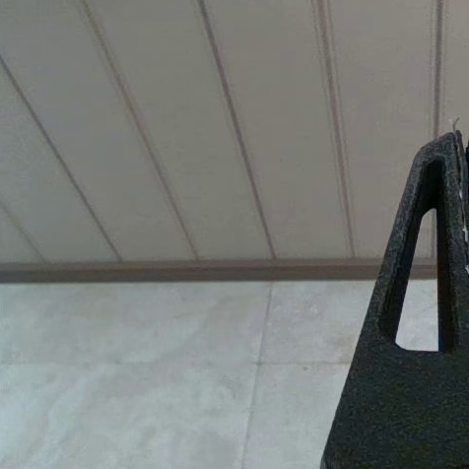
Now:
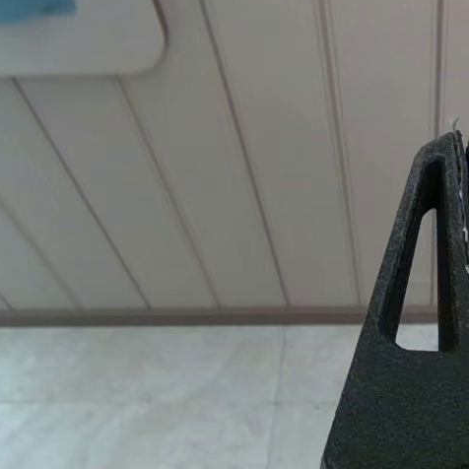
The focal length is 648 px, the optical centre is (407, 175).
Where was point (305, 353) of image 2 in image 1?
[293, 310]
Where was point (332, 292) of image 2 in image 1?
[323, 243]
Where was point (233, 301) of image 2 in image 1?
[212, 252]
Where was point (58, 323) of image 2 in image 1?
[20, 279]
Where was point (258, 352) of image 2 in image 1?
[241, 308]
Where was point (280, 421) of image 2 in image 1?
[263, 382]
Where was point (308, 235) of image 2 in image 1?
[294, 170]
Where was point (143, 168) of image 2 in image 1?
[103, 84]
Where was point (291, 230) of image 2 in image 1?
[274, 163]
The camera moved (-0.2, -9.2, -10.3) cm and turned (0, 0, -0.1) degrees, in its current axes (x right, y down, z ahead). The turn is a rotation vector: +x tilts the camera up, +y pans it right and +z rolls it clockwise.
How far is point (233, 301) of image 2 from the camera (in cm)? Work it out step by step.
Match in image 1: (212, 252)
Lens distortion: small
Without the rotation = (212, 252) rotated by (0, 0, 0.1) degrees = (212, 252)
Parallax in y = 252 - 301 = -49 px
Pixels from centre = 252 - 175 = 77 px
Depth = (focal length * move down - pixels from centre * move ahead) / parallax = (648 * (-9.2) - 77 * (-10.3)) / (-49) = (-5961.6 - (-793.1)) / (-49) = -5168.5 / (-49) = 105.5 cm
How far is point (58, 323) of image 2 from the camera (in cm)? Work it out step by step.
Match in image 1: (20, 279)
Lens distortion: small
Without the rotation = (20, 279) rotated by (0, 0, 0.1) degrees = (20, 278)
Parallax in y = 278 - 323 = -45 px
Pixels from centre = 278 - 175 = 103 px
Depth = (focal length * move down - pixels from centre * move ahead) / parallax = (648 * (-9.2) - 103 * (-10.3)) / (-45) = (-5961.6 - (-1060.9)) / (-45) = -4900.7 / (-45) = 108.9 cm
